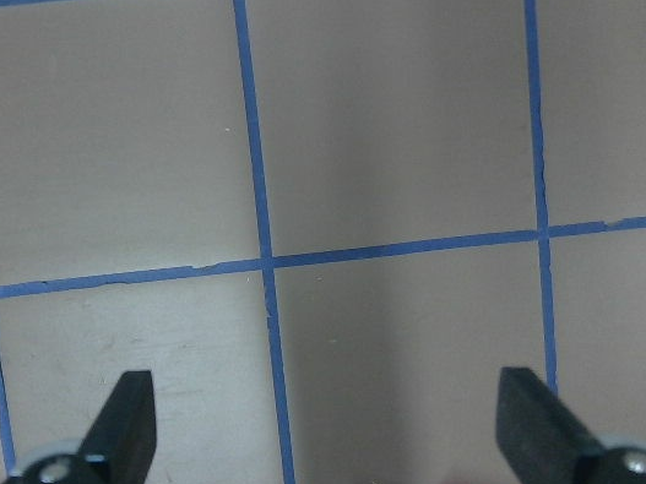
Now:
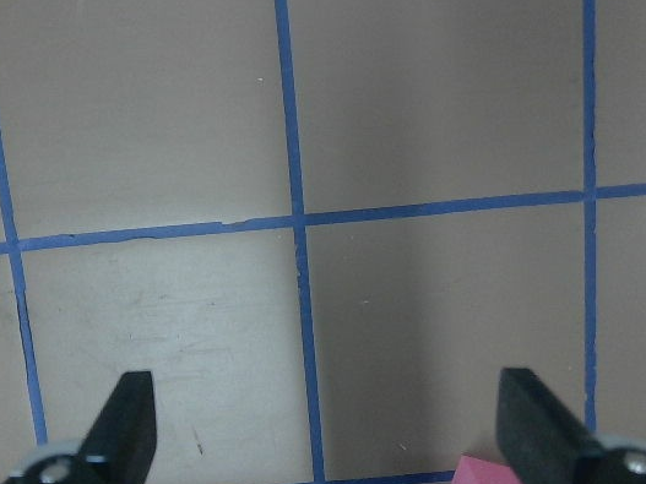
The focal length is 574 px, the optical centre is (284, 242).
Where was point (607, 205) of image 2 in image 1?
[560, 243]
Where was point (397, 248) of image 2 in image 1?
[363, 288]
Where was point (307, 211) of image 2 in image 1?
[275, 254]
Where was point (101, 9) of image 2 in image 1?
[73, 65]
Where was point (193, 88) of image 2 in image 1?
[163, 139]
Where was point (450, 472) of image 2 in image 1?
out of view
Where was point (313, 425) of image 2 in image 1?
[285, 465]
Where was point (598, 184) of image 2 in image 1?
[550, 223]
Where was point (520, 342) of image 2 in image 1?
[484, 376]
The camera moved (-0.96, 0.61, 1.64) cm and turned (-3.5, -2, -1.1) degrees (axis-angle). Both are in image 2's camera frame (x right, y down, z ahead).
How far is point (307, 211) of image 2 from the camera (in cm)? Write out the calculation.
Same point in image 1: (275, 254)
Lens distortion: small
With the camera's turn undone = (275, 254) rotated by (3.5, 2, 1.1) degrees = (295, 219)
Disparity in x = 295 - 307 = -12 px
Pixels from centre = 295 - 284 = 11 px
Depth = (focal length * move right - pixels from centre * move ahead) / disparity = (574 * (-0.96) - 11 * 1.64) / (-12) = (-551.04 - 18.04) / (-12) = -569.08 / (-12) = 47.4 cm
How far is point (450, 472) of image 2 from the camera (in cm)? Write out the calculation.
Same point in image 1: out of view, so can't triangulate
Depth: about 50.3 cm
